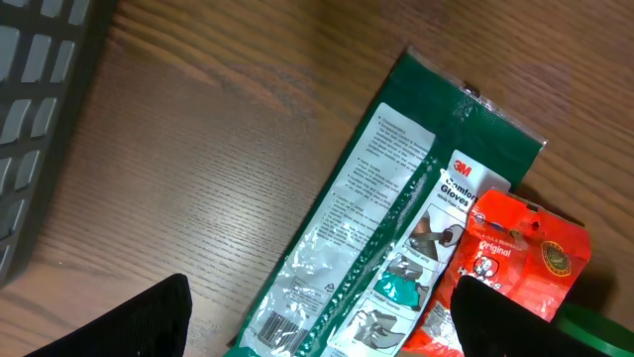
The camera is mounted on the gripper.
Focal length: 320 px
How far forward until the jaws are level with the green glove pack at (396, 198)? Tell me briefly.
About 15.2 cm along the axis.

Does the extended centerline of the gripper come within 4 cm of the green glove pack at (396, 198)? Return a boolean.
False

Left or right: which way must the jaws travel to line up with the red snack bag at (520, 253)? Tell me briefly.
Hmm, right.

